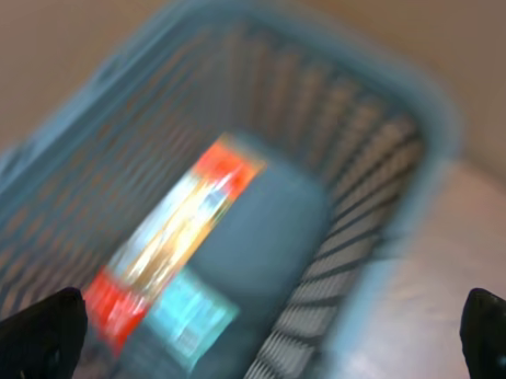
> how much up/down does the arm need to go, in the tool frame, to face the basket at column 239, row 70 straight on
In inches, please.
0.2 up
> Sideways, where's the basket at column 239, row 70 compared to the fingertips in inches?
1.5 left
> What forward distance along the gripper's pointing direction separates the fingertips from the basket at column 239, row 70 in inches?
14.9
